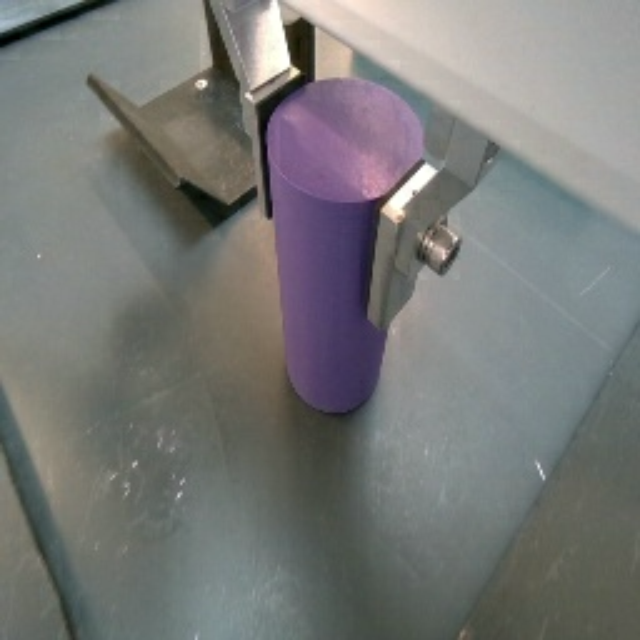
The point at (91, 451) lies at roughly 0.18 meters from the camera.
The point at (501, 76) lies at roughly 0.07 meters from the camera.
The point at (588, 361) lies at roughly 0.20 meters from the camera.
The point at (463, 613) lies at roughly 0.15 meters from the camera.
